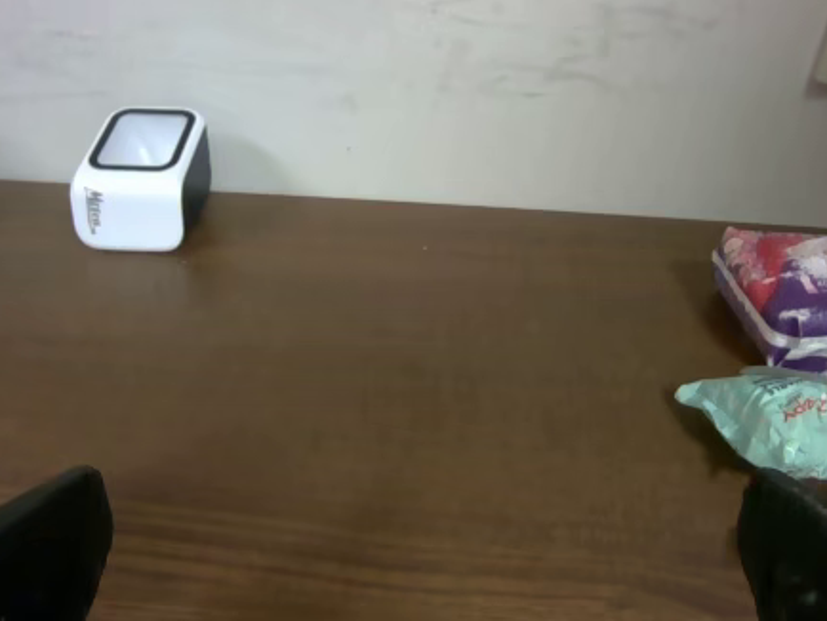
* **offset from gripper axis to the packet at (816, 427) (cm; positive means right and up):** (20.3, -12.9)
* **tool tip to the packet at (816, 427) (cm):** 30.2
